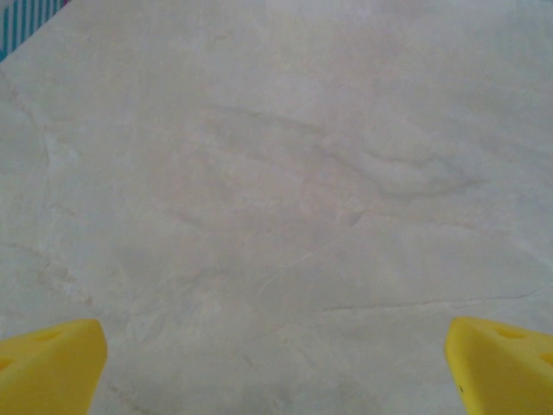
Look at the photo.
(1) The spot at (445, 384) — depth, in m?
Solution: 0.140 meters.
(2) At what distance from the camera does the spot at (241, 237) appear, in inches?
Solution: 6.7 inches.
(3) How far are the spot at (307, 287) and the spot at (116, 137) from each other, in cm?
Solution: 14.2 centimeters.
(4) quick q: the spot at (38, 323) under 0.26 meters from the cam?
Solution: Yes.
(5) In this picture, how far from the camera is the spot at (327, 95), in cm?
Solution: 22.8 centimeters.
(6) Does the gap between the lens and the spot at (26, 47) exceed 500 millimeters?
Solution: No.
